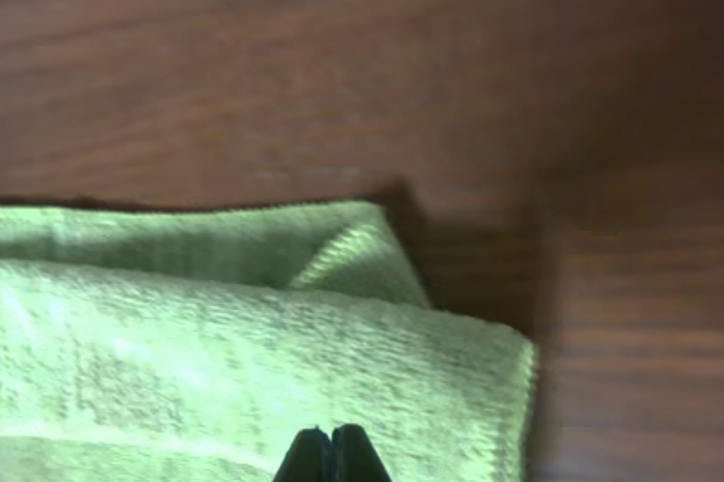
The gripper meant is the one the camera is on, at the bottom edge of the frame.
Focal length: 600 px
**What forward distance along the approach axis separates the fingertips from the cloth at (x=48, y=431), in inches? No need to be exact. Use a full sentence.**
For the fingertips to be even with the cloth at (x=48, y=431), the arm must advance 3 inches.

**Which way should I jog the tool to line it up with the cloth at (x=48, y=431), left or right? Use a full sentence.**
For alignment with the cloth at (x=48, y=431), the direction of travel is left.

